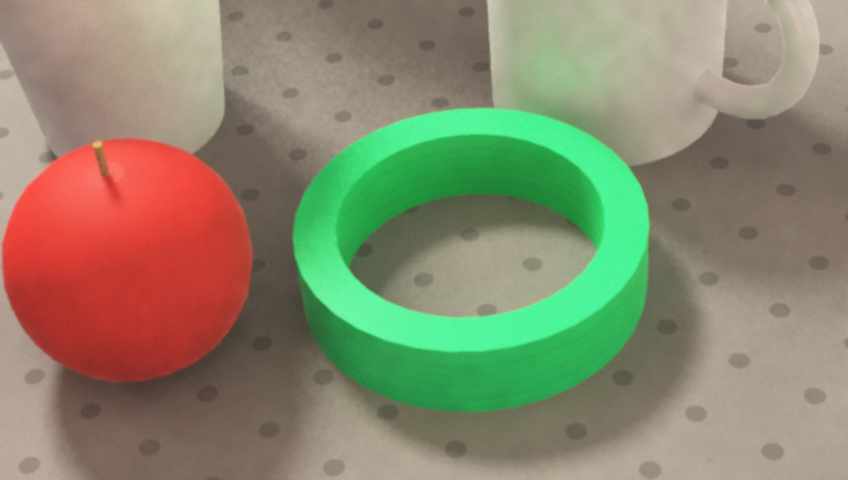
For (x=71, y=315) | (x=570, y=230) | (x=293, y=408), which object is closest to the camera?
(x=71, y=315)

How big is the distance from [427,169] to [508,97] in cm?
3.9

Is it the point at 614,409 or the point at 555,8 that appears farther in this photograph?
the point at 555,8

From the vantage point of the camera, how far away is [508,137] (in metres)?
0.485

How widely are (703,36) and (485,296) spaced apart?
10.3 cm

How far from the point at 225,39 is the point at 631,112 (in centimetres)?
15.7

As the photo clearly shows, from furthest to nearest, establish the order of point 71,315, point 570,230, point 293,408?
point 570,230 > point 293,408 > point 71,315

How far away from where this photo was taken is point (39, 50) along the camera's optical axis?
48.4cm

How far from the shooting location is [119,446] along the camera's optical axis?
1.443ft

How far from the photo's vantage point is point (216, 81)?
1.718 ft

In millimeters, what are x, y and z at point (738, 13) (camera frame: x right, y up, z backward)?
(108, 78, -561)

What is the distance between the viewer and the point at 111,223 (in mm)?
417

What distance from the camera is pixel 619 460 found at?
42.4 cm

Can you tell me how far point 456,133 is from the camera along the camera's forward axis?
0.488 m

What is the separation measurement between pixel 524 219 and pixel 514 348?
0.078 metres

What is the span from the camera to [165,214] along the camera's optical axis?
0.420 m

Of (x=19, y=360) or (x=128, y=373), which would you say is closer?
(x=128, y=373)

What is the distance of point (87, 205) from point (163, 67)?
0.087 meters

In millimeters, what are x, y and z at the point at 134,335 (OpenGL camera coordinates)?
(-75, -25, -421)

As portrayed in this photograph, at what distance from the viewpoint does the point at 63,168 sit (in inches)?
17.00

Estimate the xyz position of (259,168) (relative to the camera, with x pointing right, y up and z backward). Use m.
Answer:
(-0.052, 0.023, -0.520)

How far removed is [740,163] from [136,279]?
0.643 feet

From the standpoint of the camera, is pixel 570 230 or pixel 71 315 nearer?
pixel 71 315
